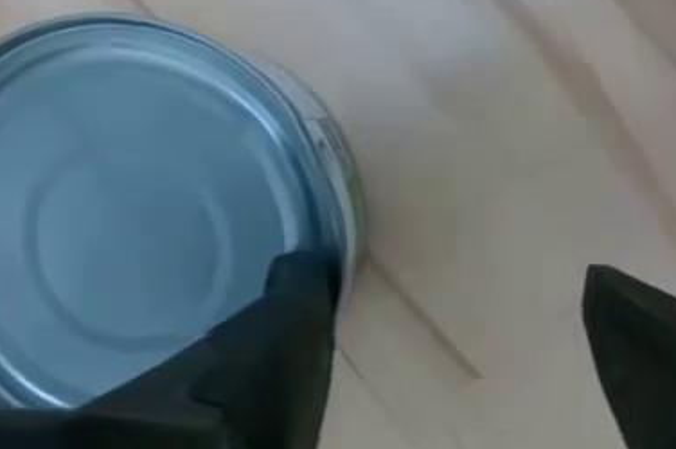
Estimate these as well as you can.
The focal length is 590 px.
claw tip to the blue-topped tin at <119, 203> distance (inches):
2.6
